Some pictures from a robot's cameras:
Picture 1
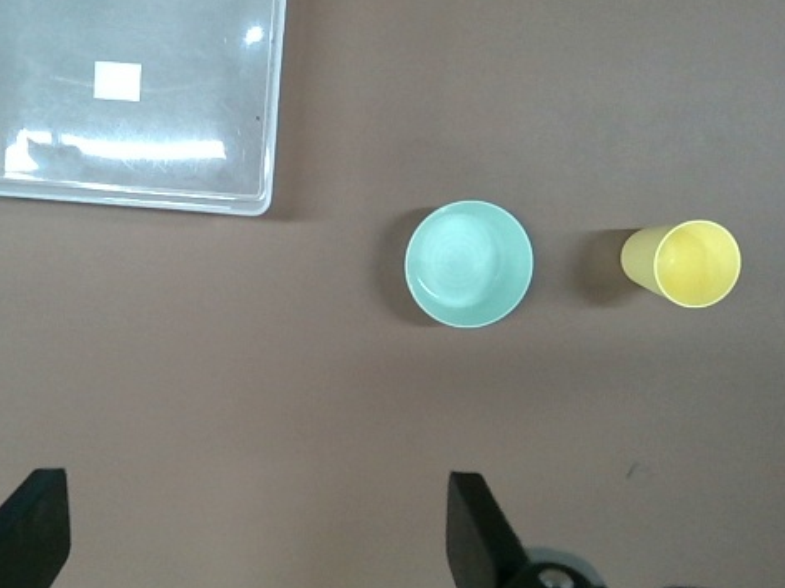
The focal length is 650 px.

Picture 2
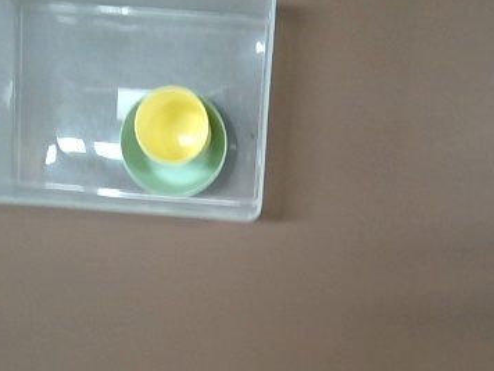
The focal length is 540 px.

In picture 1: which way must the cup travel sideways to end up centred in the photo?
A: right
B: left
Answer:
B: left
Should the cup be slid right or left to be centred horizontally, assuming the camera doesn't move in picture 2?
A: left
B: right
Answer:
B: right
